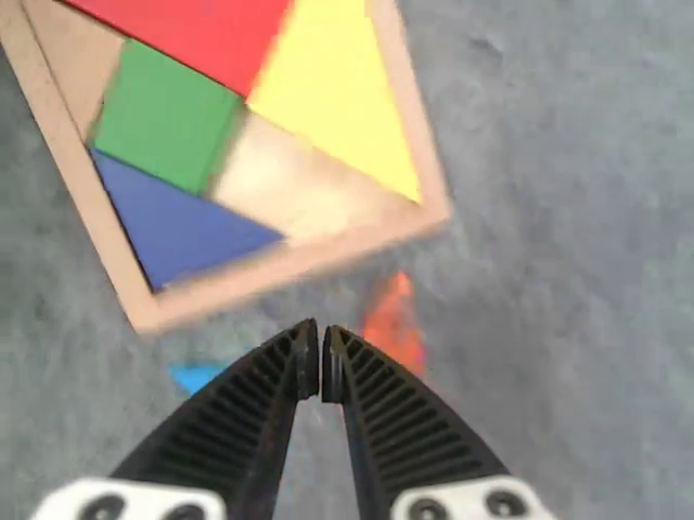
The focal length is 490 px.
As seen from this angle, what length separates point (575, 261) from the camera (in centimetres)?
21.4

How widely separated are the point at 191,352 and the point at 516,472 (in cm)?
15.4

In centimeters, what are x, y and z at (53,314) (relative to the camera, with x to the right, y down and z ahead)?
(-10.6, 1.9, 17.0)

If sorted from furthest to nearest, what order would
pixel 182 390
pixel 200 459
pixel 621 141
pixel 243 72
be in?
pixel 621 141, pixel 182 390, pixel 243 72, pixel 200 459

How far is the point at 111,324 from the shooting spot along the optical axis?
17.5cm

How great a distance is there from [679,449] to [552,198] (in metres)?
0.151

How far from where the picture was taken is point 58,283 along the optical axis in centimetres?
16.8

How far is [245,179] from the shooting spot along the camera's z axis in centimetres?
17.5

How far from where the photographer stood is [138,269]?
0.165 m

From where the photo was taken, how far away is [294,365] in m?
0.112

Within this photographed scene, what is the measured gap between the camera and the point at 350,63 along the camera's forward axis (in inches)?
6.70

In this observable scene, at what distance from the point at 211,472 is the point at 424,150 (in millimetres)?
138

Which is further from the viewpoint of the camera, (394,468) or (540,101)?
(540,101)

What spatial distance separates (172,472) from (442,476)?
4.4 centimetres

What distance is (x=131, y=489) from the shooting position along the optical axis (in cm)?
7.3

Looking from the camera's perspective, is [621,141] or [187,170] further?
[621,141]

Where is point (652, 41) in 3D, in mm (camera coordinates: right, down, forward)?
(123, -92, 205)

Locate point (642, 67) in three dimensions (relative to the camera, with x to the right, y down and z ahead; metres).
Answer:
(0.119, -0.081, 0.206)

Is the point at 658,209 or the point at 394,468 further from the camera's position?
the point at 658,209

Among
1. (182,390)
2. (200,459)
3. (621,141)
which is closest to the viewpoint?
(200,459)

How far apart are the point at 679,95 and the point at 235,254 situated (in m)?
0.199

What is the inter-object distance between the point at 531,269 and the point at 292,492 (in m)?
0.136

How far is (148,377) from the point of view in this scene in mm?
180
